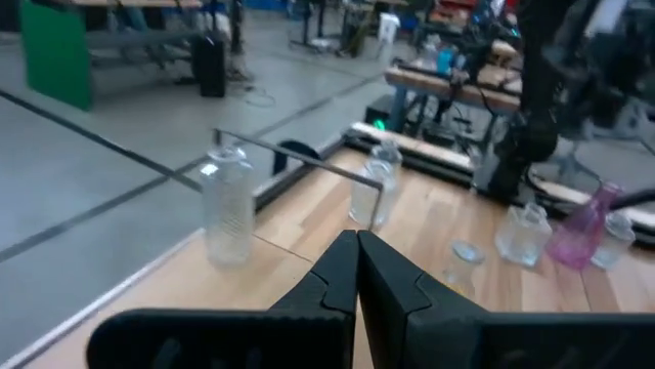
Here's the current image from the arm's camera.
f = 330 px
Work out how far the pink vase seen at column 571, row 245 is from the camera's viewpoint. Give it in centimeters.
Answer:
53 centimeters
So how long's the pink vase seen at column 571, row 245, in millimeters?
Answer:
140 millimeters
